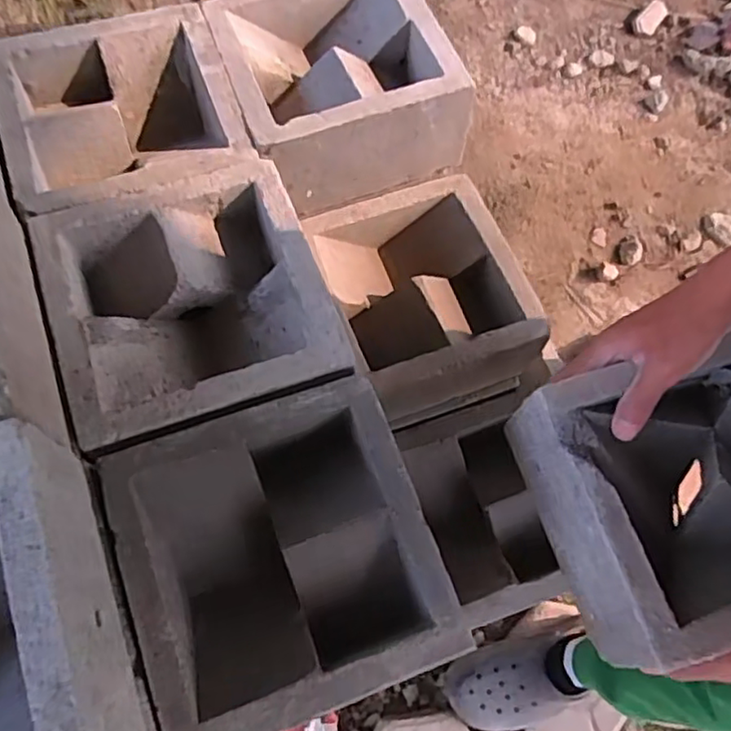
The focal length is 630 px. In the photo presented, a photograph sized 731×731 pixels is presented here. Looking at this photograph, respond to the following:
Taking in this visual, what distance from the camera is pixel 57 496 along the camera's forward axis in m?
0.342

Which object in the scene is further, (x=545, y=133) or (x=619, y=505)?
(x=545, y=133)

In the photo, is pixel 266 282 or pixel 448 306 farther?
pixel 448 306

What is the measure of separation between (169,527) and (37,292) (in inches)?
7.79

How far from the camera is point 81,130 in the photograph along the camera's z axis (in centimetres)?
54.6

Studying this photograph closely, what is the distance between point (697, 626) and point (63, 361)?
1.512 ft

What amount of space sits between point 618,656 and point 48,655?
1.221 feet

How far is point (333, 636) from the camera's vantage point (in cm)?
44.3

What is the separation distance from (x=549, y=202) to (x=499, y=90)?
29.9 cm

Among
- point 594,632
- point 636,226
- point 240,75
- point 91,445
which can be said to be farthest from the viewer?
point 636,226

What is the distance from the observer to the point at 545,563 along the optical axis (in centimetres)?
63.2

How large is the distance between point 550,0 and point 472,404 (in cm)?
133.9

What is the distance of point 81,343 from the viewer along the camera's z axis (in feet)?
1.470

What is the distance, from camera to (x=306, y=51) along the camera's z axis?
66.8 centimetres

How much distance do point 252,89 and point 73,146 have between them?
162 mm

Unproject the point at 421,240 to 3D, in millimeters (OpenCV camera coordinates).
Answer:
(58, -130, 667)

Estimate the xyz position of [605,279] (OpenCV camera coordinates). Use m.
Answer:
(0.492, -0.177, 1.323)

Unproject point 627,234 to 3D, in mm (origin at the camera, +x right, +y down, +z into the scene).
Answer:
(556, -278, 1373)

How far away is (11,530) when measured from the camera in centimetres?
30.8

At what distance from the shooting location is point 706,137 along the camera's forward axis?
1.458m

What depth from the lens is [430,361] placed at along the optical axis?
57.2cm

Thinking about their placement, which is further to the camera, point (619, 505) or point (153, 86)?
point (153, 86)

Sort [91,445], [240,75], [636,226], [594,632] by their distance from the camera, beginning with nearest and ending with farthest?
[91,445], [594,632], [240,75], [636,226]
